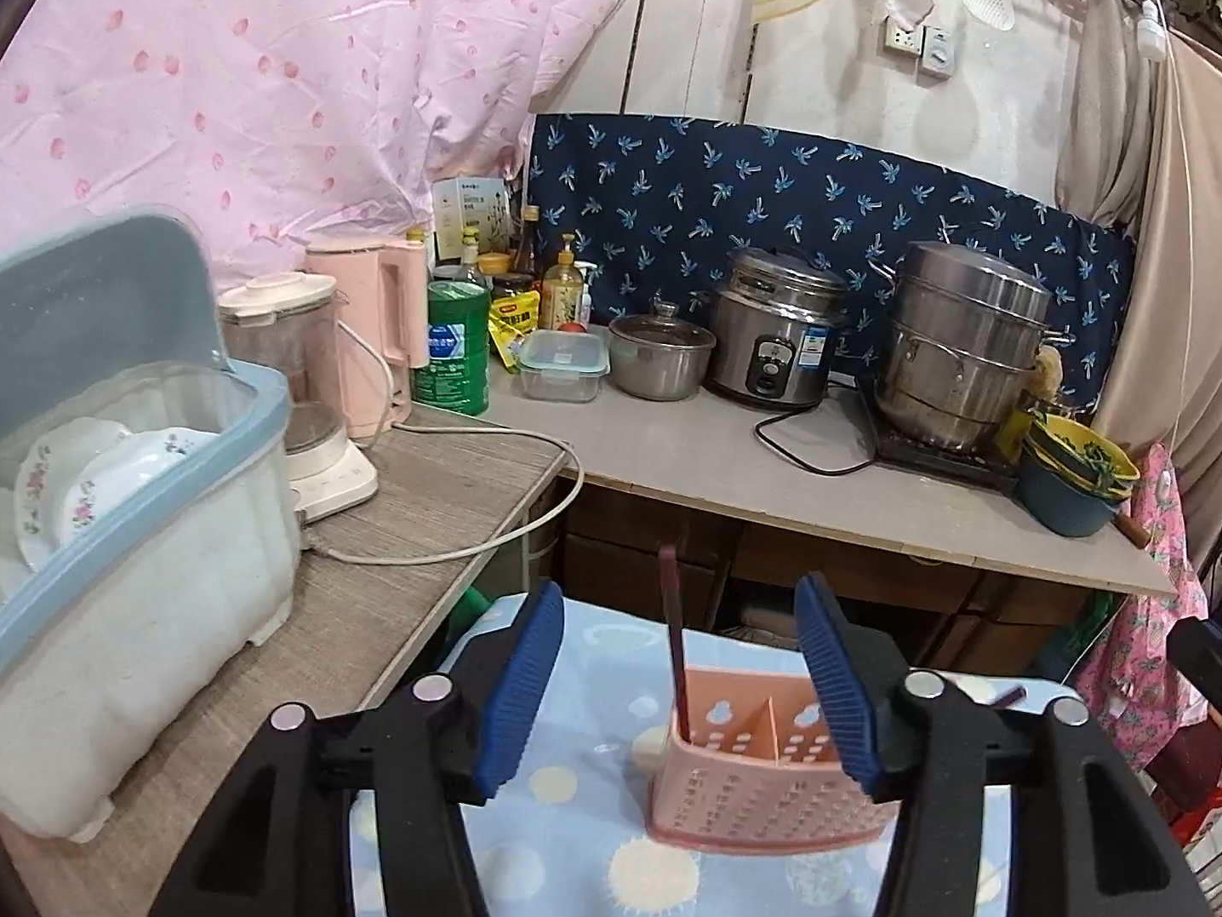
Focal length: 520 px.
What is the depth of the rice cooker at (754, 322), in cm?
92.5
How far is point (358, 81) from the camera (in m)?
0.488
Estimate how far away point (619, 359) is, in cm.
88.8
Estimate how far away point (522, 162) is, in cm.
106.4
